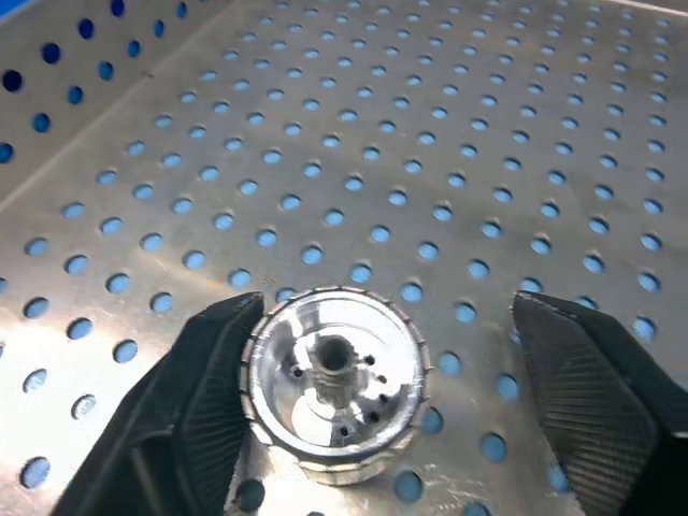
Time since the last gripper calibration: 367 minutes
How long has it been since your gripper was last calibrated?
It has been 367 minutes since my gripper was last calibrated.
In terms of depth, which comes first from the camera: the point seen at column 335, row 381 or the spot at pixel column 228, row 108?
the point seen at column 335, row 381
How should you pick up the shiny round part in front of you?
Grip it gently by its outer rim
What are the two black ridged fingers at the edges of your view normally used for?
Gripping and holding objects
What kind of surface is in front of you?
It is a silvery metal surface covered in rows of round holes.
